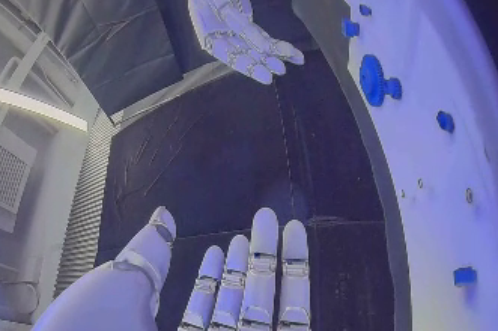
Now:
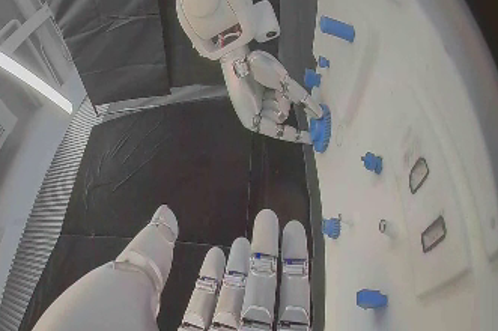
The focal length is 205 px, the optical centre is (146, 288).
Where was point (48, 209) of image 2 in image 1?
[82, 229]
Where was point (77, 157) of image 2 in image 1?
[102, 171]
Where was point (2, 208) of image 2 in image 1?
[36, 238]
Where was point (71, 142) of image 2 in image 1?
[93, 158]
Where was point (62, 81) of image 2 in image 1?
[72, 102]
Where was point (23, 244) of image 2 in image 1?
[62, 268]
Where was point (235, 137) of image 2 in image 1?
[262, 109]
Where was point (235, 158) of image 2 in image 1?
[266, 131]
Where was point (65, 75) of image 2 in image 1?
[74, 96]
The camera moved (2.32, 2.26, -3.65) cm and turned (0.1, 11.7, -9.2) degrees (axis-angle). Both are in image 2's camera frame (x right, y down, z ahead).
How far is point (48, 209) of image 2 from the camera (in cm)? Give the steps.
In image 1: (82, 229)
Lens distortion: too large to triangulate
Depth by eye ≈ 137.5 cm
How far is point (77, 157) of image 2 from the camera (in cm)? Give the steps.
In image 1: (102, 171)
Lens distortion: too large to triangulate
Depth by eye ≈ 134.6 cm
